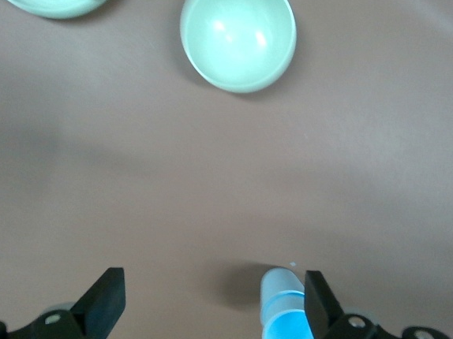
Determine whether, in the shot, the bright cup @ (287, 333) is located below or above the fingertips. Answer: The bright cup @ (287, 333) appears below the fingertips in the shot.
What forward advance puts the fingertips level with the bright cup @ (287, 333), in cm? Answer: Something like 22.5 centimetres.
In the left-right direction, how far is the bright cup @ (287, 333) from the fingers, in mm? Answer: 80 millimetres to the right or so.
